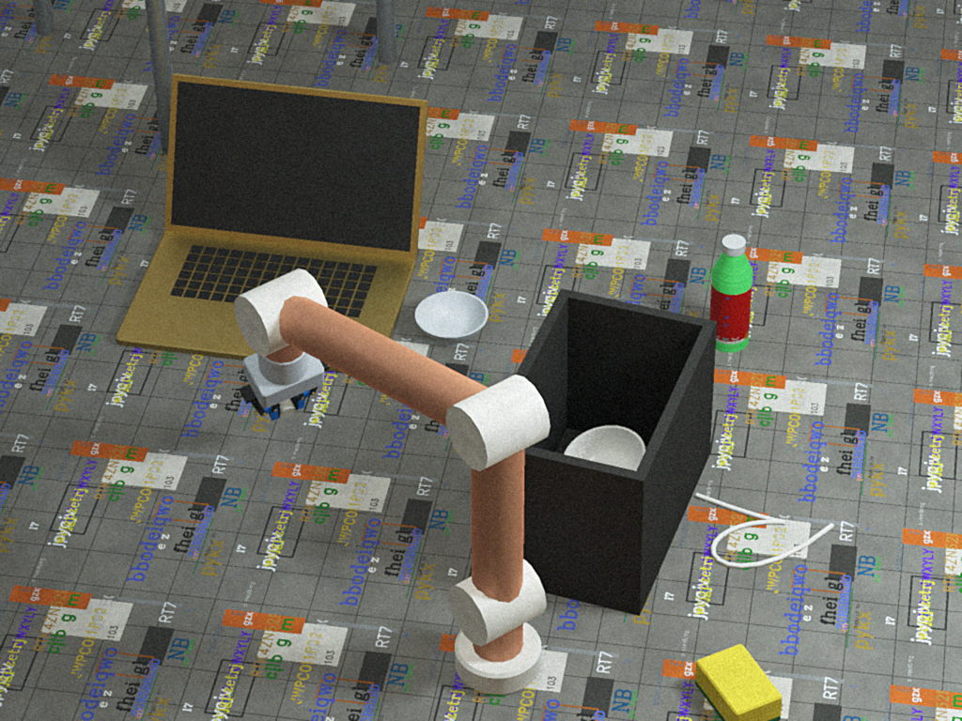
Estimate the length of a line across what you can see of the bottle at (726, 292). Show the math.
Real span ≈ 5.1 cm
Endpoints: (711, 292), (751, 294)
Apparent span = √((751 - 711)² + (294 - 292)²) = 40 px
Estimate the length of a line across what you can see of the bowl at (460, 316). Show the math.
Real span ≈ 9.5 cm
Endpoints: (415, 316), (487, 316)
Apparent span = 487 - 415 = 72 px
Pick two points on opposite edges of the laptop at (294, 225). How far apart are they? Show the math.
Real span ≈ 35.9 cm
Endpoints: (165, 212), (418, 238)
Apparent span = √((418 - 165)² + (238 - 212)²) = 254 px
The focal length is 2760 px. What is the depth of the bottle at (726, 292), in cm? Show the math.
Distance from the camera = focal length × real span / apparent span = 2760 × 5.1 / 40 = 351.9 cm
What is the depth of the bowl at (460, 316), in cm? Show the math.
Distance from the camera = focal length × real span / apparent span = 2760 × 9.5 / 72 = 364.2 cm
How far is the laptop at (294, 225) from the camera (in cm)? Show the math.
Distance from the camera = focal length × real span / apparent span = 2760 × 35.9 / 254 = 390.1 cm
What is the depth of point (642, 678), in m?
3.216
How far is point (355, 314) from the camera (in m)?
3.709
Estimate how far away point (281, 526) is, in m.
3.419
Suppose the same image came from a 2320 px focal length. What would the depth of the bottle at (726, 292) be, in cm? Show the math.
Distance from the camera = focal length × real span / apparent span = 2320 × 5.1 / 40 = 295.8 cm
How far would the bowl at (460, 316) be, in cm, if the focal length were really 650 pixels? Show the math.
Distance from the camera = focal length × real span / apparent span = 650 × 9.5 / 72 = 85.8 cm
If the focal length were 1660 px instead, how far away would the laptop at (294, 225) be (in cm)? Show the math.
Distance from the camera = focal length × real span / apparent span = 1660 × 35.9 / 254 = 234.6 cm
